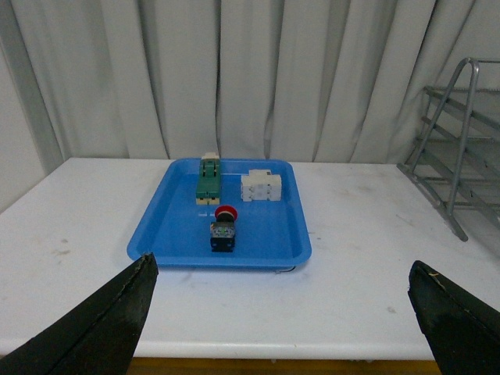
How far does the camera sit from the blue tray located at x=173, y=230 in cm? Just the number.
52.1
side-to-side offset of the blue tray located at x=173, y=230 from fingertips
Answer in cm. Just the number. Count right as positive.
-13.6
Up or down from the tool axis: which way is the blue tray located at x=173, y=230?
down
